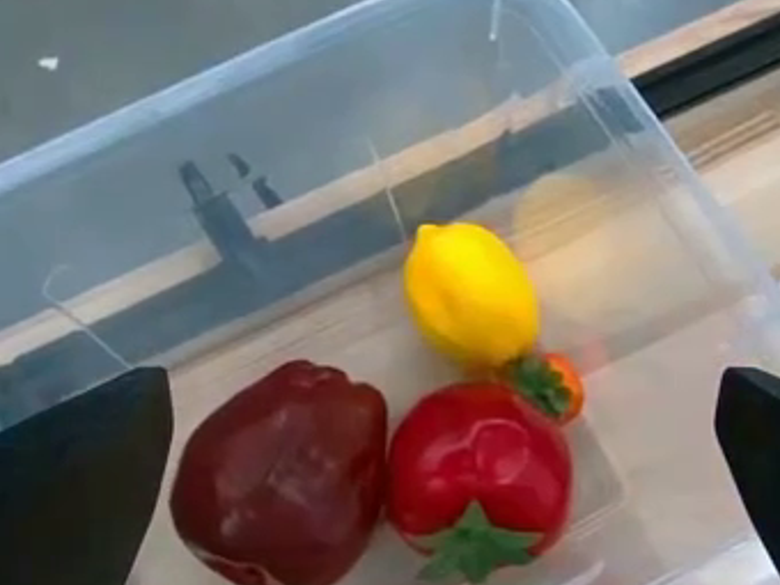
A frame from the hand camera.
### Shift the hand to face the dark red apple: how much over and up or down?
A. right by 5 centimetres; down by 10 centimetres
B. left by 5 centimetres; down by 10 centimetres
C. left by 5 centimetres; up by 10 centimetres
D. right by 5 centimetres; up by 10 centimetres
B.

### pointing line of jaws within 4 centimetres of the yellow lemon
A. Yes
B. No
B.

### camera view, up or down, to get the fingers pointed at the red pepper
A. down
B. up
A.

